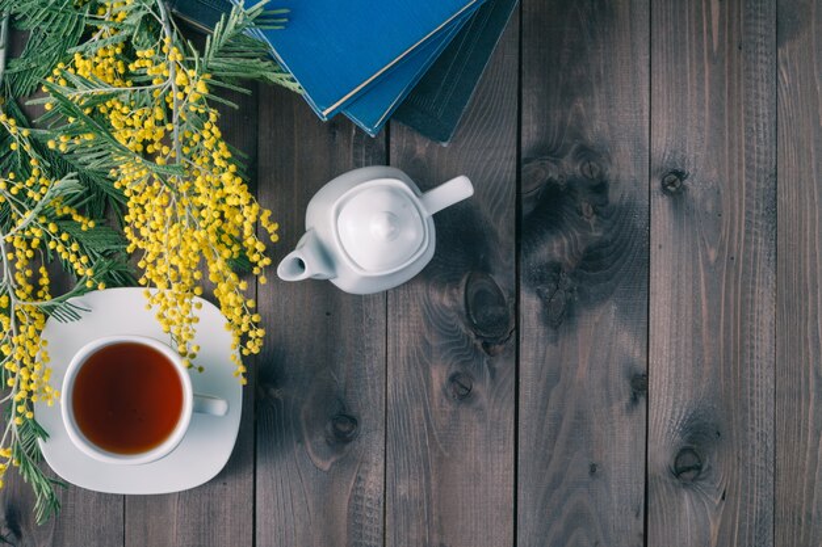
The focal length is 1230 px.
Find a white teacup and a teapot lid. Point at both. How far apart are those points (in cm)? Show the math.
White teacup: at (125, 392), depth ≈ 89.7 cm
Teapot lid: at (381, 226), depth ≈ 83.8 cm
Difference in the image plane ≈ 22.2 cm
Depth difference = 89.7 - 83.8 = 5.9 cm
Total distance = √(difference in the image plane² + depth difference²) = √(22.2² + 5.9²) = 23.0 cm
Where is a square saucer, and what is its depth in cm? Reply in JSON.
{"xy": [202, 426], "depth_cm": 92.5}
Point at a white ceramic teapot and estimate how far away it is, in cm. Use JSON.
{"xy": [369, 231], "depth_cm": 84.7}
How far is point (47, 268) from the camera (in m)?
0.957
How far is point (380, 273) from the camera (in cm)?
86.6
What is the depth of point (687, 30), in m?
0.989
